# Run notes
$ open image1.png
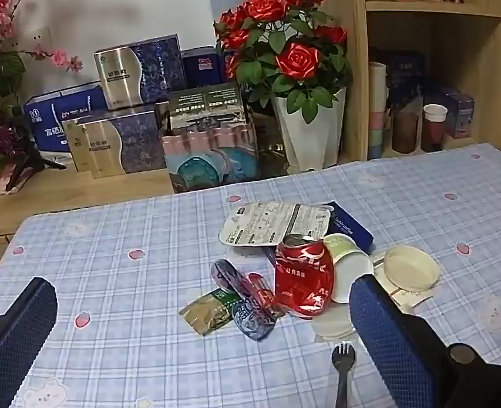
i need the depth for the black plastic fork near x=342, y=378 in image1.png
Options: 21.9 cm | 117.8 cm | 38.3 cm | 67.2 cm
38.3 cm
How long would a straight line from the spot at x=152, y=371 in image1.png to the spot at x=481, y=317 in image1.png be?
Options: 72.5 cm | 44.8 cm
44.8 cm
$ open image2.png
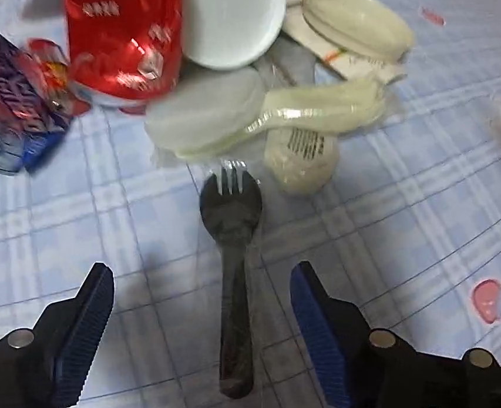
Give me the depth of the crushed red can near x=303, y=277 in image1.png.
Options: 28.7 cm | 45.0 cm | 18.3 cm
45.0 cm
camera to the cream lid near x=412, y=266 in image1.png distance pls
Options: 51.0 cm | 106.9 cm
51.0 cm
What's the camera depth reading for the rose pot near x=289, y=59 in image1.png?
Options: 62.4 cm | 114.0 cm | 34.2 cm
62.4 cm
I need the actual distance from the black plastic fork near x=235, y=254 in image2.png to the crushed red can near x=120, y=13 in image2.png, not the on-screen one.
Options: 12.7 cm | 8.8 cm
12.7 cm
